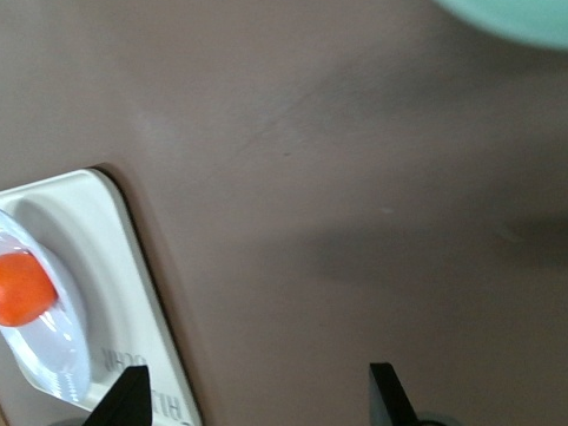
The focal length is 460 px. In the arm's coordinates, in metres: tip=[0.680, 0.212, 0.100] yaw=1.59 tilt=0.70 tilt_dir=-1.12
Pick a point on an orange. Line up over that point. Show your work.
Orange: at (17, 290)
Going straight down, the gripper lands at: (387, 264)
Error right in the image ~ -0.371 m
Error up in the image ~ -0.129 m
Image right, in the arm's axes = (cos(yaw), sin(yaw)) = (cos(1.59), sin(1.59)) = (-0.019, 1.000)
Image up, in the arm's axes = (-sin(yaw), cos(yaw)) = (-1.000, -0.019)
Move = error right * image right + error up * image up = -0.371 * (-0.019, 1.000) + (-0.129) * (-1.000, -0.019) = (0.136, -0.369) m
Target = tip + move = (0.680, 0.212) + (0.136, -0.369) = (0.816, -0.157) m
Length of the move = sqrt(0.136**2 + (-0.369)**2) = 0.393 m
Lined up before moving (within 0.02 m)? 0.393 >= 0.02, so no
